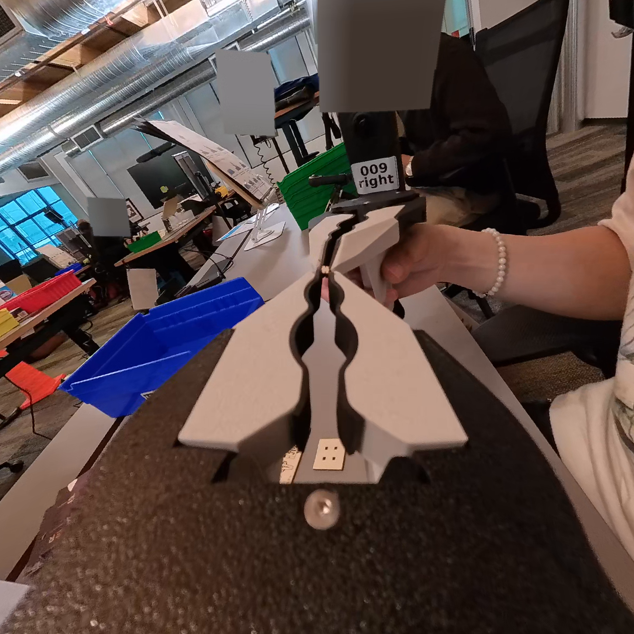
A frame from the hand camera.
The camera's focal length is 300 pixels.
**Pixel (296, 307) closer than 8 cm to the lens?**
no

